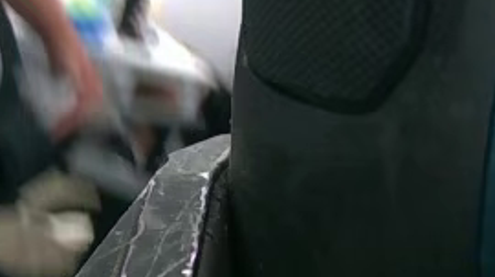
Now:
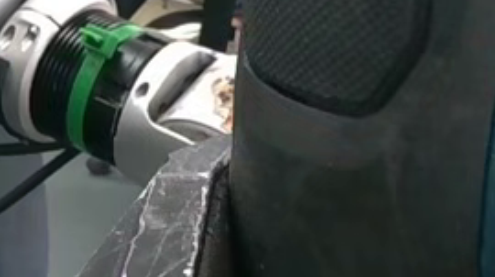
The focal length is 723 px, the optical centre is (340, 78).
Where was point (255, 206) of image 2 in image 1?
on the gripper
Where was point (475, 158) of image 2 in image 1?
on the gripper
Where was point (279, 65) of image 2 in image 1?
on the gripper
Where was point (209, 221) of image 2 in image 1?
on the gripper
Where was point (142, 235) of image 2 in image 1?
on the gripper
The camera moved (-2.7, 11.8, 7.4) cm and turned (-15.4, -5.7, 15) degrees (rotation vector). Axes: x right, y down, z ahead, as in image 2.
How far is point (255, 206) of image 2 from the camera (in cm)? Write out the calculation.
Same point in image 1: it moves with the camera, so can't triangulate
Estimated depth ≈ 7.5 cm
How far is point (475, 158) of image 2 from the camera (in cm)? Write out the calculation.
Same point in image 1: it moves with the camera, so can't triangulate
Estimated depth ≈ 6.5 cm
